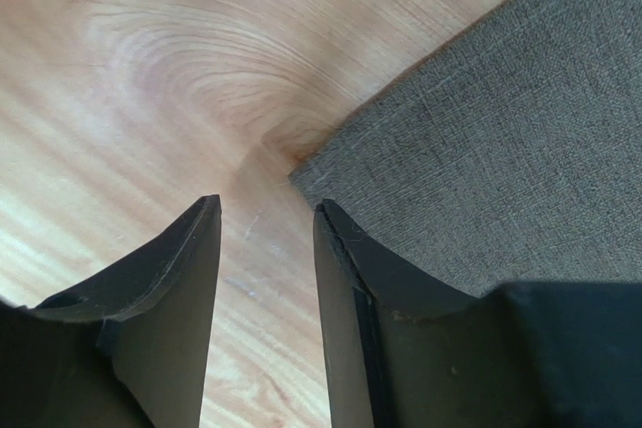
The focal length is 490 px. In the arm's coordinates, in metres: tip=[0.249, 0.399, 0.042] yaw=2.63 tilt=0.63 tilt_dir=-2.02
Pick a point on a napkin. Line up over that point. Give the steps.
Napkin: at (583, 133)
Going straight down, the gripper lands at: (268, 188)
Gap right in the image ~ 0.102 m
Gap up in the image ~ 0.020 m
Image right, in the arm's axes = (cos(yaw), sin(yaw)) = (cos(2.63), sin(2.63)) = (-0.872, 0.490)
Image up, in the arm's axes = (-sin(yaw), cos(yaw)) = (-0.490, -0.872)
Move = gap right * image right + gap up * image up = 0.102 * (-0.872, 0.490) + 0.020 * (-0.490, -0.872) = (-0.099, 0.033) m
New position = tip + move = (0.249, 0.399) + (-0.099, 0.033) = (0.150, 0.432) m
Length of the move = sqrt((-0.099)**2 + 0.033**2) = 0.104 m
Lined up before the move (within 0.02 m)? 0.104 >= 0.02, so no
